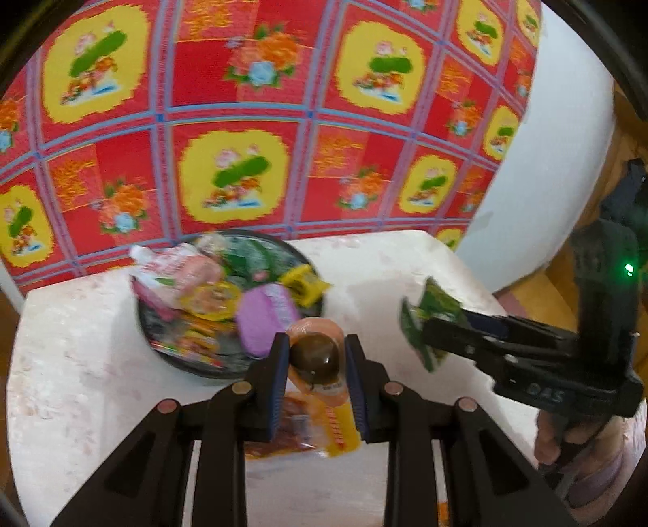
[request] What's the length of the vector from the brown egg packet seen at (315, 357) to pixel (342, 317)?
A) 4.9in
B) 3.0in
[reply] A
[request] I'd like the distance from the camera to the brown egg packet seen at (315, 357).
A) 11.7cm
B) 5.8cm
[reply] A
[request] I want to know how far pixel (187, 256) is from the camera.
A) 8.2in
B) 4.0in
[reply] A
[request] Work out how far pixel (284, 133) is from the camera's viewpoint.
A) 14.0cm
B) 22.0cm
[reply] B
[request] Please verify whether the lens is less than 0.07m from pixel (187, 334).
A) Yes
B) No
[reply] B
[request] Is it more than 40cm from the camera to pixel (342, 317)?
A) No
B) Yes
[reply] A
